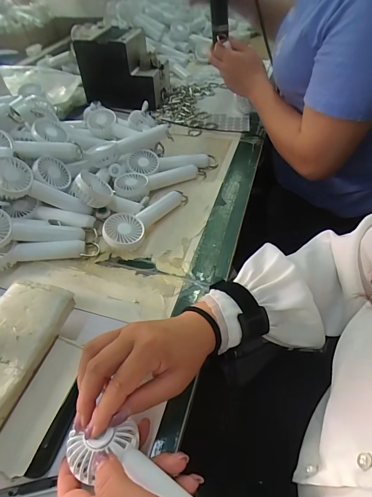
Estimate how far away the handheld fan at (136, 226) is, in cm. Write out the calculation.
Edge pixels: (102, 235), (187, 201)
Physical size ≈ 14.0 cm
Size in the image = sqrt((187 - 102)^2 + (235 - 201)^2) = 92 px
Focal length ≈ 320 px
Distance = focal length * physical size / size in the image = 320 * 14.0 / 92 = 48.7 cm
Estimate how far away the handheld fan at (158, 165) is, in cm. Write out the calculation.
Edge pixels: (126, 162), (217, 162)
Physical size ≈ 16.7 cm
Size in the image = 217 - 126 = 91 px
Distance = focal length * physical size / size in the image = 320 * 16.7 / 91 = 58.7 cm
